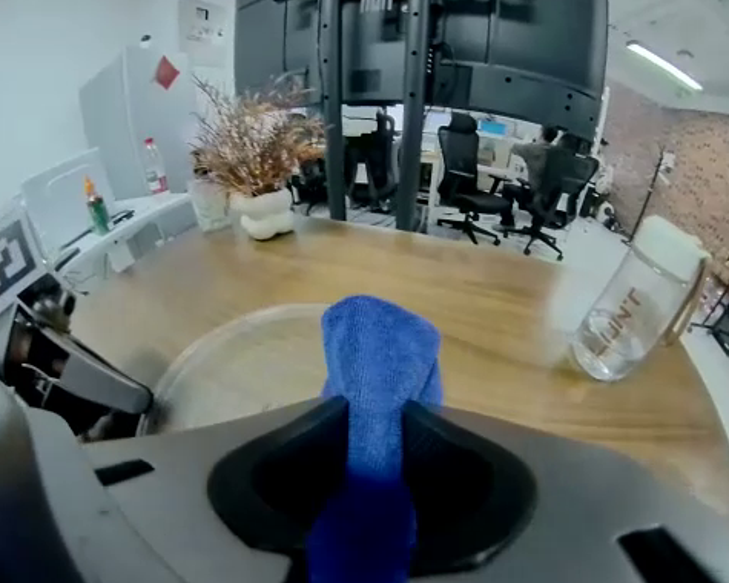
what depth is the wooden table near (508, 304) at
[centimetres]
The camera is 26.6 centimetres from the wooden table near (508, 304).
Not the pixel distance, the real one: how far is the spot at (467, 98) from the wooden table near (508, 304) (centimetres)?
50.5 centimetres
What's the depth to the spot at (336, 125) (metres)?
0.509 metres, roughly.
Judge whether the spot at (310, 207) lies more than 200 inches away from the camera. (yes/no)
No.
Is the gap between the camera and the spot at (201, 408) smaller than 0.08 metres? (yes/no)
No.
